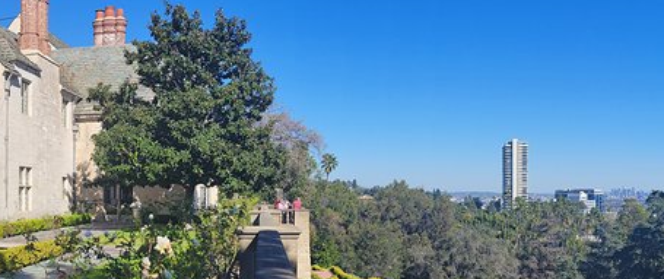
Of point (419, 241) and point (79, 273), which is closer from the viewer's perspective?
point (79, 273)

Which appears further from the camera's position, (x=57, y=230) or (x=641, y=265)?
(x=641, y=265)

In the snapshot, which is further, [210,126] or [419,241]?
[419,241]

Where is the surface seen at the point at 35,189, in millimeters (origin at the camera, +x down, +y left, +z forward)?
(2301, 13658, 25348)

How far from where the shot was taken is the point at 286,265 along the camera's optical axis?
15.8ft

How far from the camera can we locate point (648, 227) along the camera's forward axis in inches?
1475

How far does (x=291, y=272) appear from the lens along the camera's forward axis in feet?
14.8

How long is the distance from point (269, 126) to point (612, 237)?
37263mm

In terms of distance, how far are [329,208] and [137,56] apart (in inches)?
1554

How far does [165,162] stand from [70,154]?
10650 millimetres

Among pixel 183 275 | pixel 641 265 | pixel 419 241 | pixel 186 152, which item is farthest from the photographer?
pixel 419 241

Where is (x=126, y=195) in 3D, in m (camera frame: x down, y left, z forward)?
(3.00, 11.14, 30.19)

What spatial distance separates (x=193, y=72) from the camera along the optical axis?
76.0 feet

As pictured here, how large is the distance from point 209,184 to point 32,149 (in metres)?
9.01

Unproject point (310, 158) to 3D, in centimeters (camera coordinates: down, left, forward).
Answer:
(139, 170, 4256)

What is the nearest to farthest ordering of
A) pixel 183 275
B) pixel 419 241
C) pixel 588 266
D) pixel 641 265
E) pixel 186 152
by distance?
pixel 183 275 < pixel 186 152 < pixel 641 265 < pixel 588 266 < pixel 419 241

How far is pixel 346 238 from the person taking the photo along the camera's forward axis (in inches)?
2236

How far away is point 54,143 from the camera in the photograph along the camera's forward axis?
2731cm

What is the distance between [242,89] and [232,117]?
1.38 meters

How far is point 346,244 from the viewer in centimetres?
5642

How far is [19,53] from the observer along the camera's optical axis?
2487 cm

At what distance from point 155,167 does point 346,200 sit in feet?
152

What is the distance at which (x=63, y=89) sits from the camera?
28.3m
